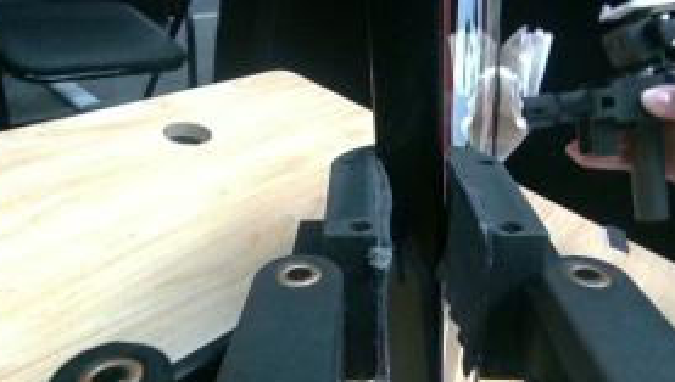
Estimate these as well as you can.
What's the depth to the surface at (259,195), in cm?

Approx. 49.8 centimeters.

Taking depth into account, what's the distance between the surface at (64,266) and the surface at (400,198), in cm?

Approx. 34.9 centimeters.

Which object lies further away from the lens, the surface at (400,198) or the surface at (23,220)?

The surface at (23,220).

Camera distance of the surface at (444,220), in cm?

Approx. 9.8 centimeters.

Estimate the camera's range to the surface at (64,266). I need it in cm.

Approx. 37.8 centimeters.

